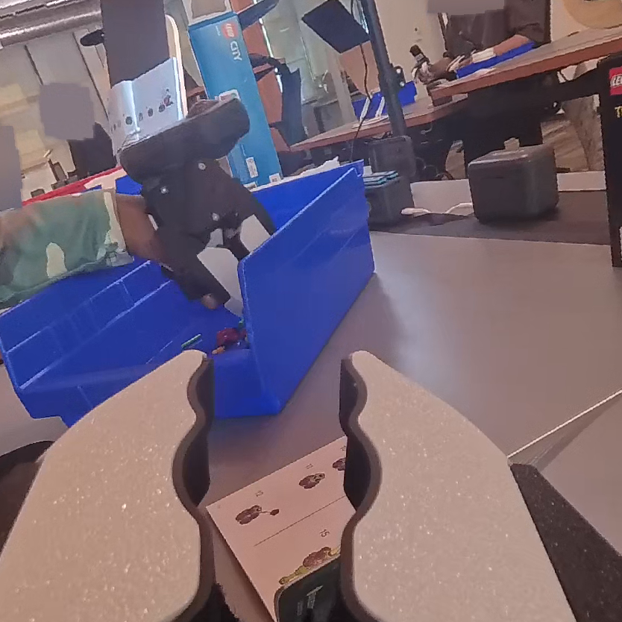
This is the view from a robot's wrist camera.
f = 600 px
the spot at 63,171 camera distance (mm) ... 4779
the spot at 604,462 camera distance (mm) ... 254
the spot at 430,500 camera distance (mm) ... 85
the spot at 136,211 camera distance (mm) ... 493
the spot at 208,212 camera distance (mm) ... 468
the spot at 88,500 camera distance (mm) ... 82
